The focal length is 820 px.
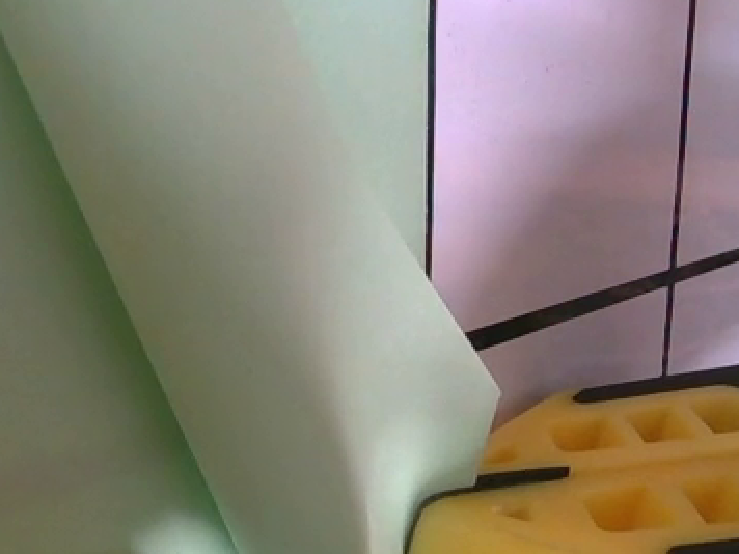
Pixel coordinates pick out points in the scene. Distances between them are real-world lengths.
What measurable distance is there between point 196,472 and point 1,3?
56 millimetres

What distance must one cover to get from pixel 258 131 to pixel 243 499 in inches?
1.78

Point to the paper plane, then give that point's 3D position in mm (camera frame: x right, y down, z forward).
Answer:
(169, 210), at (-22, -7, 88)

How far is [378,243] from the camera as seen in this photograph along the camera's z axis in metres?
0.11

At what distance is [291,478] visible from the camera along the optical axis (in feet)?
0.35

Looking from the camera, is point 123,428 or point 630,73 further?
point 630,73

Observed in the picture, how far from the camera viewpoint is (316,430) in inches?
4.27

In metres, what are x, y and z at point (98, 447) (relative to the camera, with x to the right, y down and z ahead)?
(-0.029, 0.018, 0.087)

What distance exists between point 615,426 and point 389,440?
4.2 cm

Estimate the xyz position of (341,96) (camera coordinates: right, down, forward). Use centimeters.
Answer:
(-0.4, -2.4, 10.9)

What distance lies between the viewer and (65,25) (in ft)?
0.25

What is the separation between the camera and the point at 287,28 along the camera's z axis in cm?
9.7

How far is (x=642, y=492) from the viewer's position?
12.2cm

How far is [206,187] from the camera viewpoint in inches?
3.59

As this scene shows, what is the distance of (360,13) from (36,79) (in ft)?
0.16

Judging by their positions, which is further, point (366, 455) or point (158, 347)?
point (366, 455)

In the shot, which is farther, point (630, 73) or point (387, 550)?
point (630, 73)

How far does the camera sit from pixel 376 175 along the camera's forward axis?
116 mm
